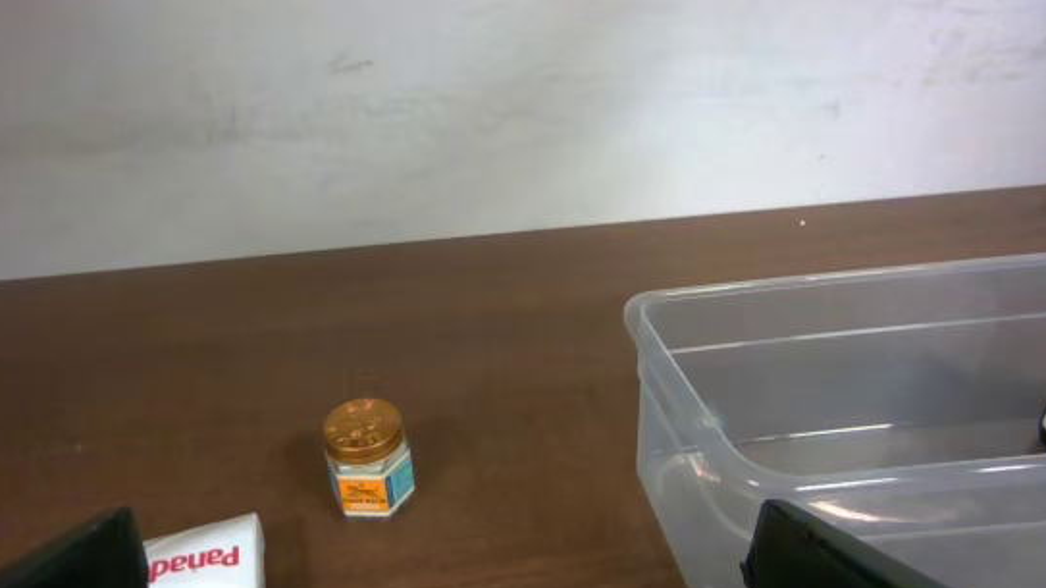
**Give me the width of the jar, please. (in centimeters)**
3.8

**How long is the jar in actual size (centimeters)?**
5.9

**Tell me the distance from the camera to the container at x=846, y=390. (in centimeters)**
32.4

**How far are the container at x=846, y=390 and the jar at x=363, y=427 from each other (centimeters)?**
25.0

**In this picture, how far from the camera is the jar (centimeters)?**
29.9

